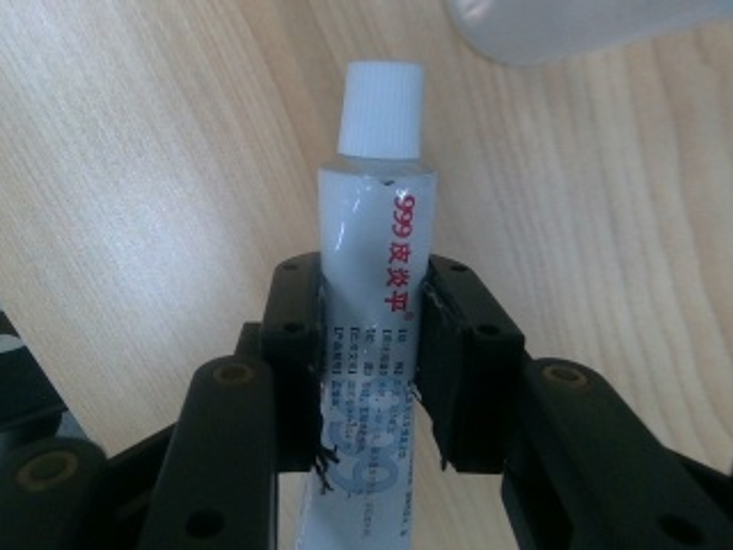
Query: What is the Euclidean distance between the spot at pixel x=718, y=106 and the spot at pixel x=452, y=448? In mm, please. No need to be exact. Format: JSON
Result: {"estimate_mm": 176}
Query: Are the camera and the spot at pixel x=718, y=106 separated by more than 100mm? Format: JSON
Result: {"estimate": true}
Query: What depth would a depth sensor at the camera report for the spot at pixel x=37, y=191? In mm, please. No need to be exact. Format: JSON
Result: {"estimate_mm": 151}
Query: What's the depth of the spot at pixel x=154, y=395 in this frame? In mm, please. No need to be exact. Format: JSON
Result: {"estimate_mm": 176}
Query: Kindly provide the distance between the spot at pixel x=37, y=191 and the spot at pixel x=104, y=294. In mm, please. No need to be exact. Format: JSON
Result: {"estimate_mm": 39}
